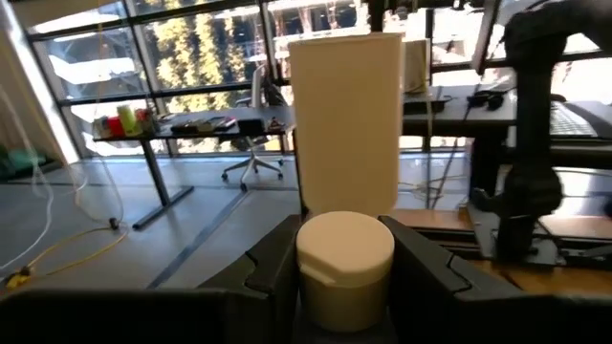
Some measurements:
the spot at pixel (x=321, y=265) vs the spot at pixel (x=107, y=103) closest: The spot at pixel (x=321, y=265).
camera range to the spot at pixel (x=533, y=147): 49 centimeters.
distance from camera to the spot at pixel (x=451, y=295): 6 centimeters.
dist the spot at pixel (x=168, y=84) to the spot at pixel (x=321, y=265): 400 centimeters.
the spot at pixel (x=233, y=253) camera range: 205 centimeters.
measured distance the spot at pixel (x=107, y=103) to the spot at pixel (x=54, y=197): 128 centimeters.
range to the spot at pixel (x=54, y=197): 325 centimeters.
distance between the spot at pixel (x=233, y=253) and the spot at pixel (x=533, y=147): 187 centimeters.
